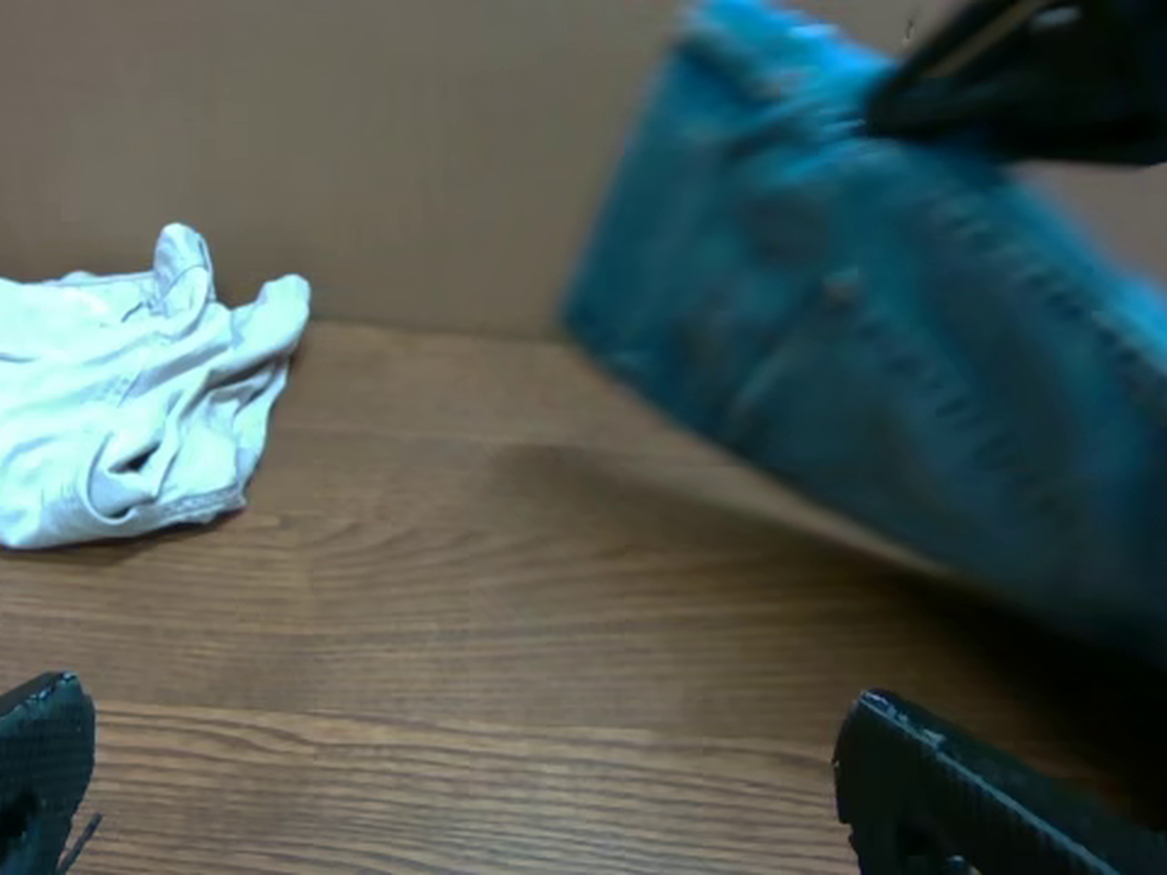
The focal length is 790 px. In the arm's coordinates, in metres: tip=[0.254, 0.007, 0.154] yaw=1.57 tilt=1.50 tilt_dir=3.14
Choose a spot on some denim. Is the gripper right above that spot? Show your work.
Denim: pixel (844, 295)
Where the gripper would land: below the image
Gap right in the image ≈ 0.138 m
Gap up in the image ≈ 0.212 m
Image right, in the arm's axes = (cos(yaw), sin(yaw)) = (cos(1.57), sin(1.57)) = (0.001, 1.000)
Image up, in the arm's axes = (-sin(yaw), cos(yaw)) = (-1.000, 0.001)
Move = gap right × image right + gap up × image up = 0.138 × (0.001, 1.000) + 0.212 × (-1.000, 0.001) = (-0.212, 0.138) m
Goal = tip + move = (0.254, 0.007) + (-0.212, 0.138) = (0.042, 0.145) m
Length of the move = √((-0.212)² + 0.138²) = 0.253 m
Lined up (within 0.02 m)? 0.253 ≥ 0.02, so no
